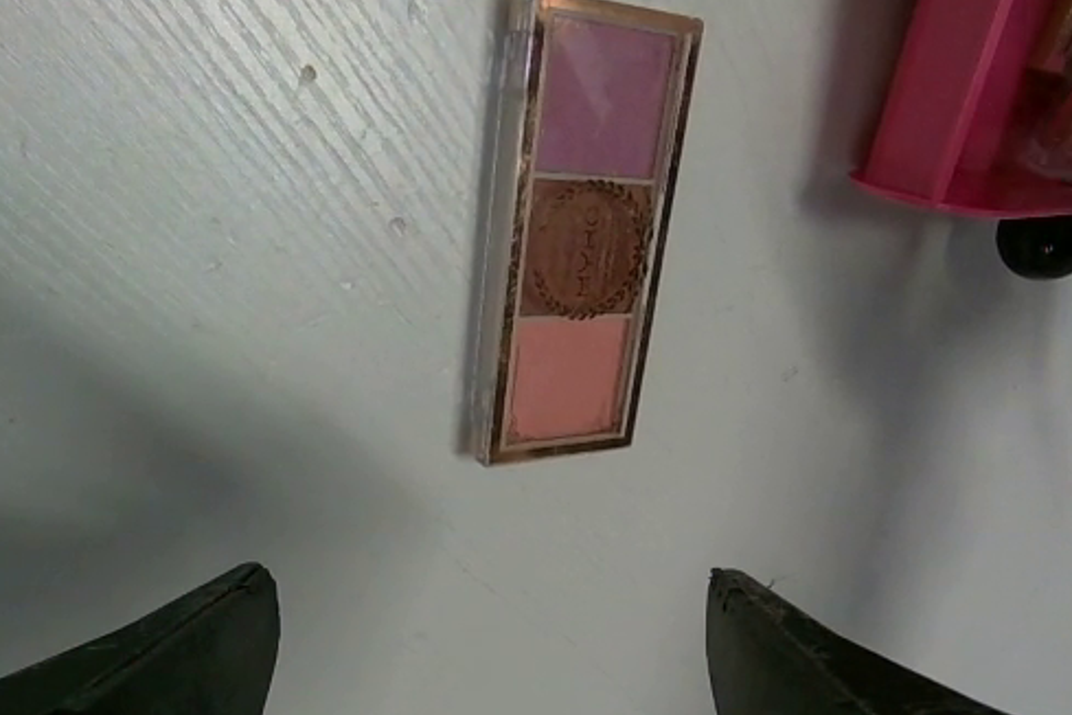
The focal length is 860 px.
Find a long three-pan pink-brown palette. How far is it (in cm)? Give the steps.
Location: (584, 229)
Edge pixels: (548, 454), (608, 4)
Size in the image = sqrt((608 - 548)^2 + (454 - 4)^2) = 454 px
Real size: about 10.2 cm
Depth = focal length * real size / size in the image = 860 * 10.2 / 454 = 19.3 cm
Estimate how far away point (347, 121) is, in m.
0.17
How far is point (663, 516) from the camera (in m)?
0.27
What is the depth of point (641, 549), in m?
0.27
